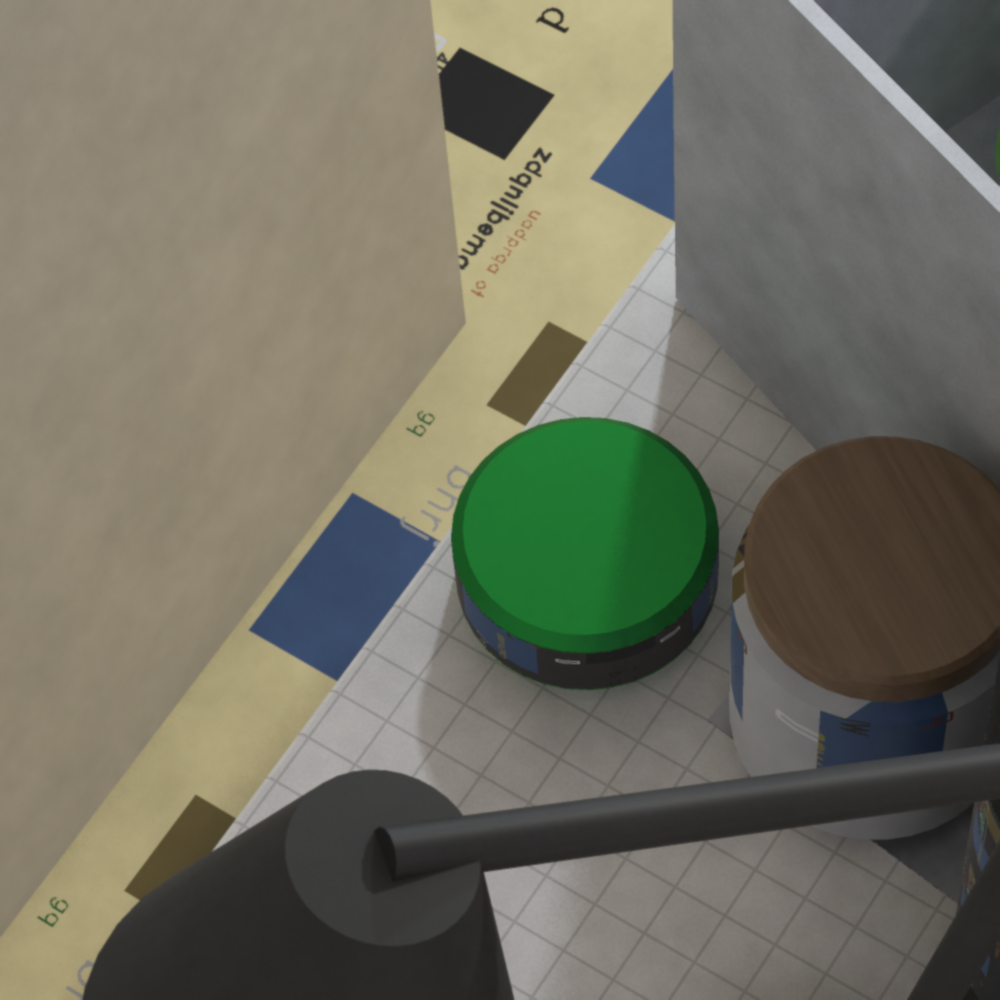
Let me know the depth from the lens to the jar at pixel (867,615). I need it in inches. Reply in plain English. Relative to the camera, the jar at pixel (867,615) sits at a depth of 39.4 inches.
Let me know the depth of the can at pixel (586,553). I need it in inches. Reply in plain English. Relative to the camera, the can at pixel (586,553) sits at a depth of 43.3 inches.
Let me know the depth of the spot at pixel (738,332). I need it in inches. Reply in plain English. Relative to the camera, the spot at pixel (738,332) sits at a depth of 45.4 inches.
